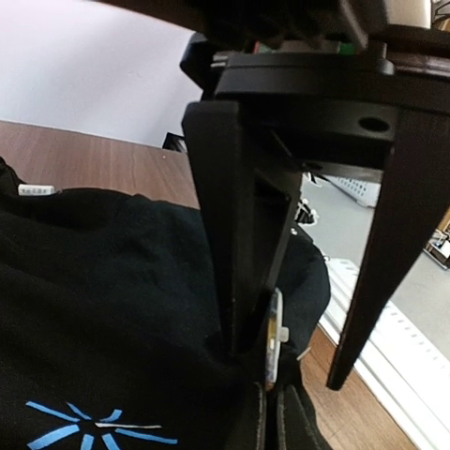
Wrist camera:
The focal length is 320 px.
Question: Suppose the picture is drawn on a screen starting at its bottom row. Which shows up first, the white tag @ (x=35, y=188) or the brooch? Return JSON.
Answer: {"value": "the brooch"}

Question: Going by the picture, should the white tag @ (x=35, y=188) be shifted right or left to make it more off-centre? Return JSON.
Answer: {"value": "left"}

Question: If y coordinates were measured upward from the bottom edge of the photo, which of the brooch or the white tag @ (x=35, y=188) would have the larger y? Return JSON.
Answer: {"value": "the white tag"}

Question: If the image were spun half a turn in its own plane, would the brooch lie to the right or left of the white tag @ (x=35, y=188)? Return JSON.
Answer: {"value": "left"}

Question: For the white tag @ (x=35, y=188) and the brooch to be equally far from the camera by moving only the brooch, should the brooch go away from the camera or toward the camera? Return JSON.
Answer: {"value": "away from the camera"}

